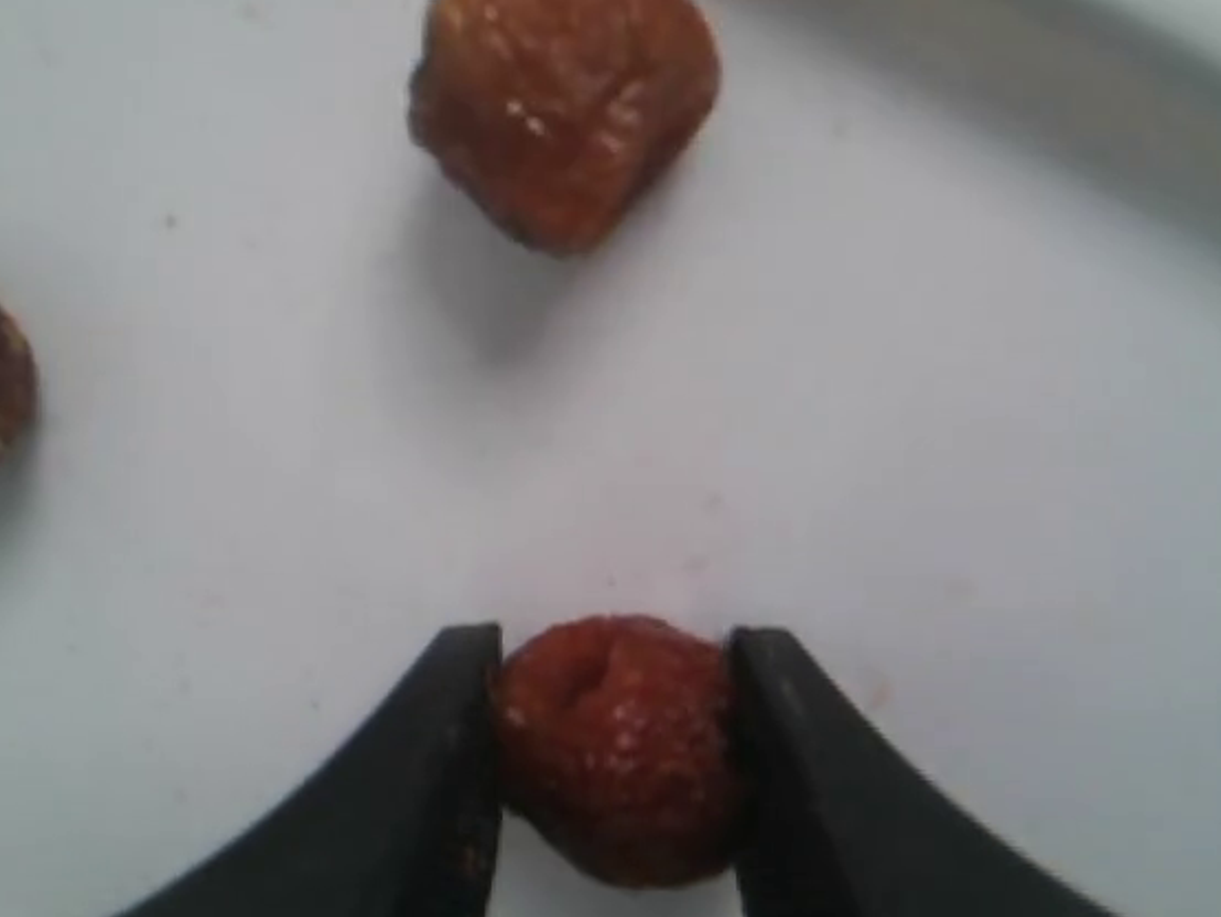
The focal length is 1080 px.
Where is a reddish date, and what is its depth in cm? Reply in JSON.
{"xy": [622, 748], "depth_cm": 9.8}
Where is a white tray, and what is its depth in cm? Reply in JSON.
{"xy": [970, 446], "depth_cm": 11.0}
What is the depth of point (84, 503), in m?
0.124
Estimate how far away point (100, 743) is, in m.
0.136
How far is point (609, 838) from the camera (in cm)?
9.8
